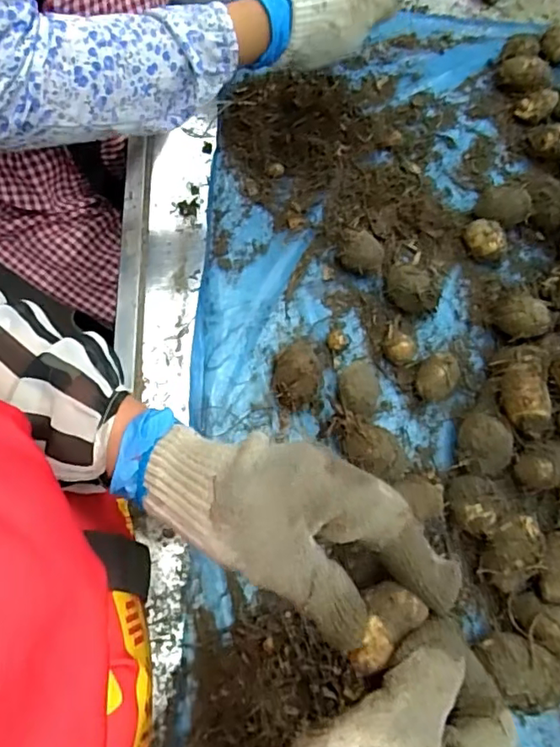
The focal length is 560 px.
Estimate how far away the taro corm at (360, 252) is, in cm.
53.2
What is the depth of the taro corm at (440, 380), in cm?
49.0
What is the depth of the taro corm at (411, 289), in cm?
52.0
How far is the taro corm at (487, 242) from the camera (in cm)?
54.6
